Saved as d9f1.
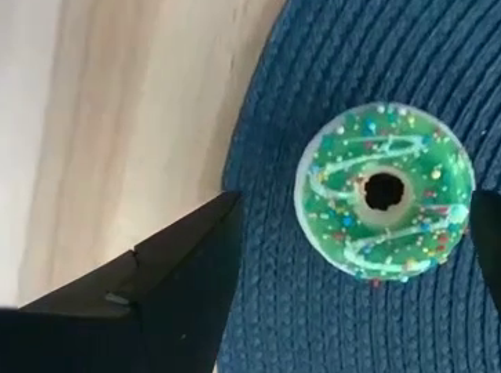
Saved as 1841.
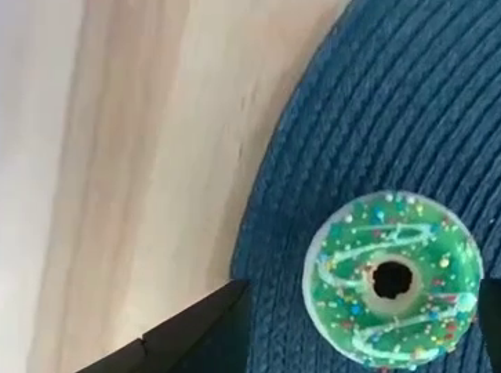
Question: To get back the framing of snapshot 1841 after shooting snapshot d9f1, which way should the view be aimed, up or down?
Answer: up

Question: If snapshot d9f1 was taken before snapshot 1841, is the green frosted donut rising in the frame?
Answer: no

